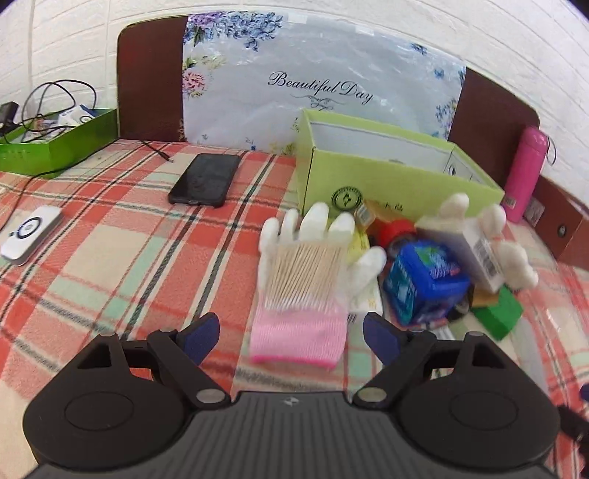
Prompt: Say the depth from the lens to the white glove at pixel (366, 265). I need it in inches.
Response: Roughly 9.0 in.

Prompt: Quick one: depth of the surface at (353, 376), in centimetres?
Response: Roughly 18.3 cm.

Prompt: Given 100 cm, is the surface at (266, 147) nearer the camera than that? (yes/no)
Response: Yes.

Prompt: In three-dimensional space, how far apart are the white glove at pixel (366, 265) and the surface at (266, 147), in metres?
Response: Roughly 0.330 m.

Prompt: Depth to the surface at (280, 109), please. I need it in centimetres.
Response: Roughly 42.2 cm.

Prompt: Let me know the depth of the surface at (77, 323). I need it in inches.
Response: Roughly 6.8 in.

